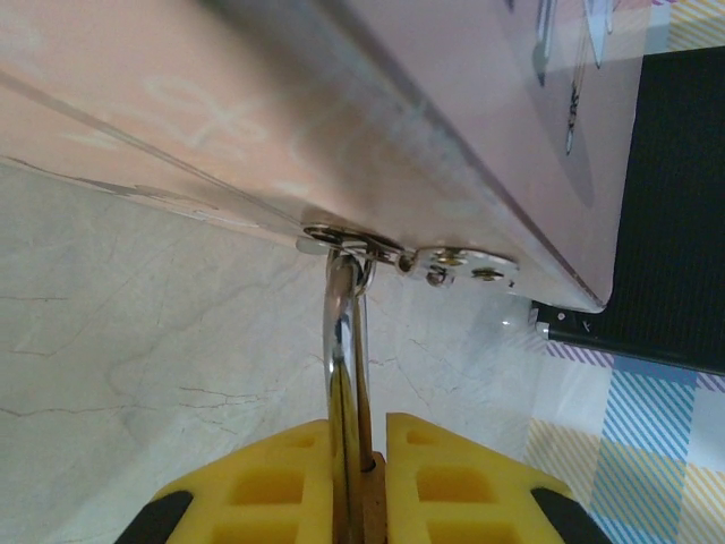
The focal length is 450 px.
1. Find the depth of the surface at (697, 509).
approximately 0.492 metres
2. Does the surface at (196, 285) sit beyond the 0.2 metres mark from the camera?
no
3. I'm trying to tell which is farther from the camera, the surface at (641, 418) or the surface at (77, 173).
the surface at (641, 418)
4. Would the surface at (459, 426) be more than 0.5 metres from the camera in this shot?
no
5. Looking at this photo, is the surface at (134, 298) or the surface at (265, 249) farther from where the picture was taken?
the surface at (265, 249)
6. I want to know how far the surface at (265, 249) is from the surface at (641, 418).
approximately 0.586 metres
